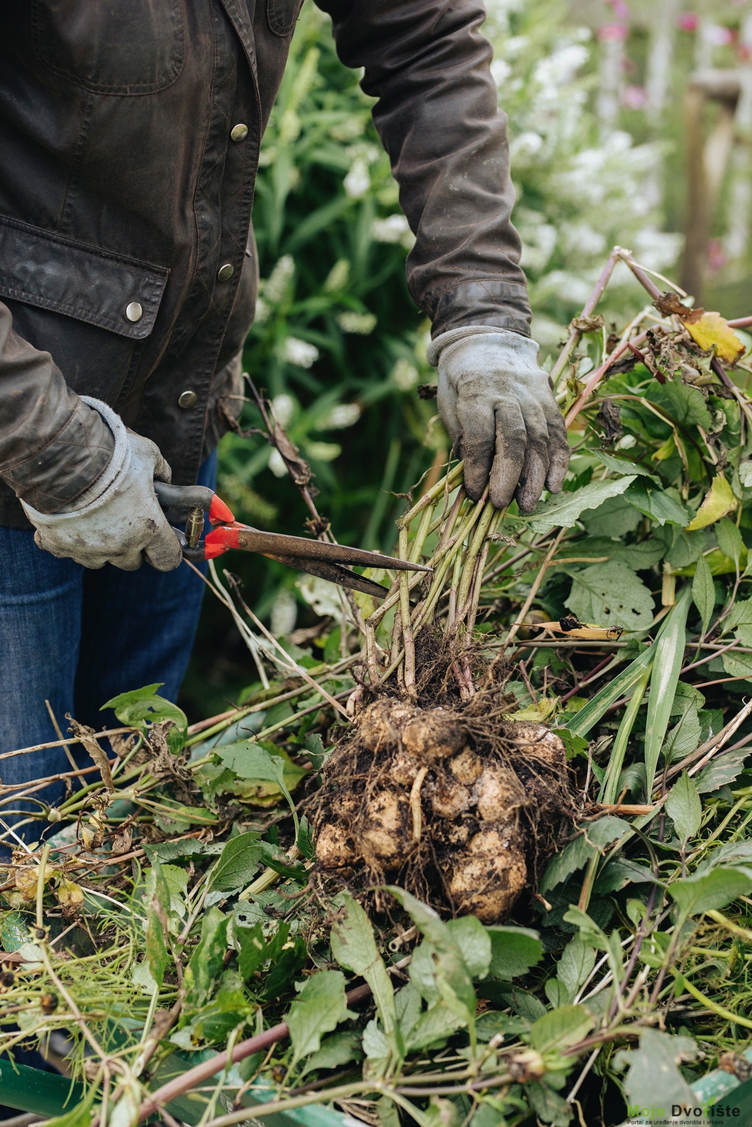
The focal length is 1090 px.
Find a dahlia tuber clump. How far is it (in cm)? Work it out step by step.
Pixel: (441, 803)
Opposite edges: (319, 804), (570, 803)
Size in the image = √((570 - 319)² + (804 - 803)²) = 251 px
True size ≈ 19.4 cm
Distance from the camera = focal length × true size / size in the image = 1090 × 19.4 / 251 = 84.2 cm
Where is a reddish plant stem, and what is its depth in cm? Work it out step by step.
Pixel: (227, 1059)
Opposite edges: (139, 1109), (367, 985)
Size in the image = √((367 - 139)² + (1109 - 985)²) = 260 px
True size ≈ 18.2 cm
Distance from the camera = focal length × true size / size in the image = 1090 × 18.2 / 260 = 76.3 cm
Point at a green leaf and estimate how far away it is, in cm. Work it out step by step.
Pixel: (665, 682)
Opposite edges: (647, 792), (686, 587)
Size in the image = √((686 - 647)² + (792 - 587)²) = 209 px
True size ≈ 18.7 cm
Distance from the camera = focal length × true size / size in the image = 1090 × 18.7 / 209 = 97.5 cm
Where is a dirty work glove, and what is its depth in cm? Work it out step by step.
Pixel: (500, 415)
Opposite edges: (465, 329), (533, 507)
Size in the image = √((533 - 465)² + (507 - 329)²) = 191 px
True size ≈ 18.9 cm
Distance from the camera = focal length × true size / size in the image = 1090 × 18.9 / 191 = 107.9 cm
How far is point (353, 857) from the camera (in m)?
0.863
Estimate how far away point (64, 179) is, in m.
0.972
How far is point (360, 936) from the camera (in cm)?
80.5
